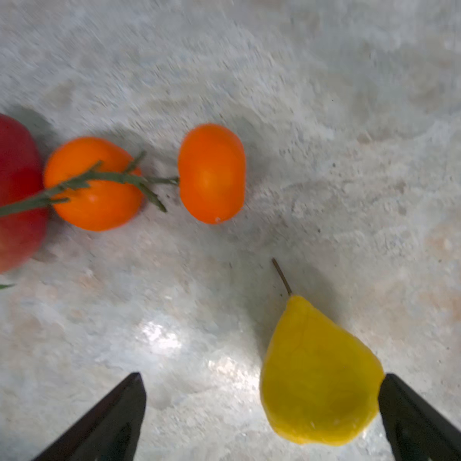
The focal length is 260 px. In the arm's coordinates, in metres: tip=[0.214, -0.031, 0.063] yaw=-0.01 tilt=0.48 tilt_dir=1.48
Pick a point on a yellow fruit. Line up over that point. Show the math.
Yellow fruit: at (317, 375)
Going straight down, the gripper lands at: (254, 331)
Gap right in the picture: about 0.025 m
Gap up in the picture: about -0.002 m
Picture right, in the arm's axes = (cos(yaw), sin(yaw)) = (cos(-0.01), sin(-0.01)) = (1.000, -0.010)
Picture up, in the arm's axes = (-sin(yaw), cos(yaw)) = (0.010, 1.000)
Move = gap right * picture right + gap up * picture up = 0.025 * (1.000, -0.010) + (-0.002) * (0.010, 1.000) = (0.025, -0.002) m
New position = tip + move = (0.214, -0.031) + (0.025, -0.002) = (0.239, -0.033) m
Length of the move = sqrt(0.025^2 + (-0.002)^2) = 0.025 m
Lined up before moving (within 0.02 m)? 0.025 >= 0.02, so no
